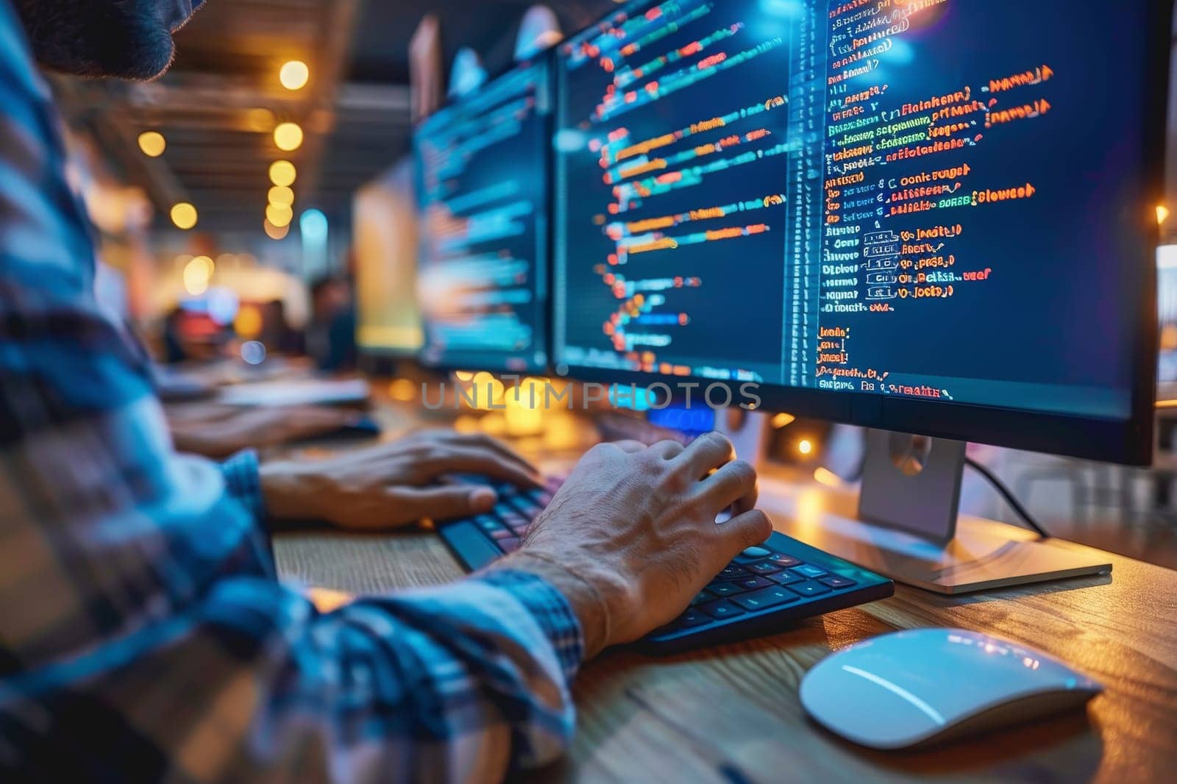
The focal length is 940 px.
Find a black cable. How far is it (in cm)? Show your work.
Location: (1006, 496)
Edges: (968, 457), (1047, 538)
Span in the image = sqrt((1047 - 968)**2 + (538 - 457)**2) = 113 px
True span ~ 8.0 cm
Depth = focal length * true span / span in the image = 940 * 8.0 / 113 = 66.5 cm
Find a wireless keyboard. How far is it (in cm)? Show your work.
Location: (721, 604)
Edges: (438, 526), (890, 593)
Span in the image = sqrt((890 - 438)**2 + (593 - 526)**2) = 457 px
True span ~ 23.8 cm
Depth = focal length * true span / span in the image = 940 * 23.8 / 457 = 49.0 cm
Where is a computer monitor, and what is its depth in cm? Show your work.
Location: (488, 223)
Edges: (478, 368), (502, 76)
Span in the image = sqrt((502 - 478)**2 + (368 - 76)**2) = 293 px
True span ~ 32.1 cm
Depth = focal length * true span / span in the image = 940 * 32.1 / 293 = 103.0 cm
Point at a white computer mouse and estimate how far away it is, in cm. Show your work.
Location: (937, 688)
Edges: (800, 695), (1097, 683)
Span in the image = sqrt((1097 - 800)**2 + (695 - 683)**2) = 297 px
True span ~ 12.1 cm
Depth = focal length * true span / span in the image = 940 * 12.1 / 297 = 38.3 cm
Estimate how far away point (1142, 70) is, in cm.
44.8
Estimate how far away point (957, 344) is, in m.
0.524
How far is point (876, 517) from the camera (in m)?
0.642
